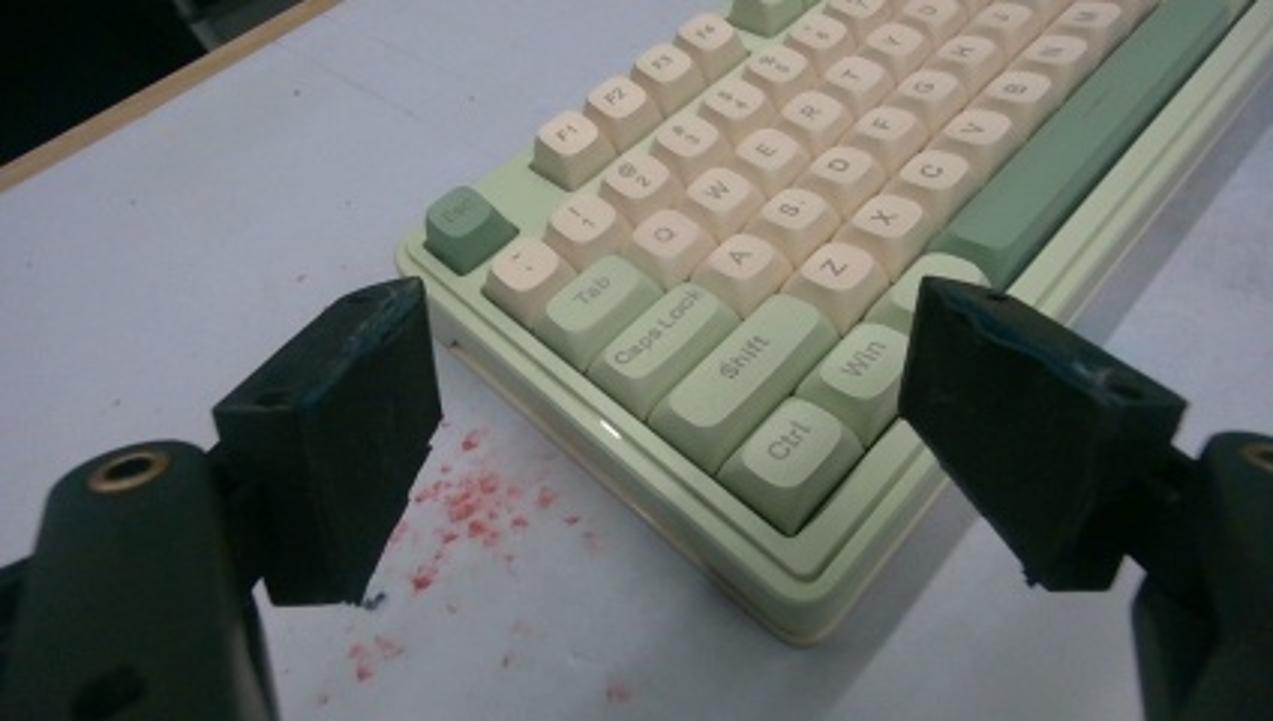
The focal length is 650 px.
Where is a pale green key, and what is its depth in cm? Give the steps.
Position in the image: (737, 386)
Edge pixels: (677, 447), (812, 306)
Size in the image = √((812 − 677)² + (447 − 306)²) = 195 px
Actual size ≈ 4.1 cm
Depth = focal length × actual size ÷ size in the image = 650 × 4.1 ÷ 195 = 13.7 cm
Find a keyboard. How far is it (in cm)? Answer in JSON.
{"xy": [836, 148], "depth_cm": 16.3}
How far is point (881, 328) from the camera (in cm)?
13.0
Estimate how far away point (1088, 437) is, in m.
0.07
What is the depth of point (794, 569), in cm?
11.3
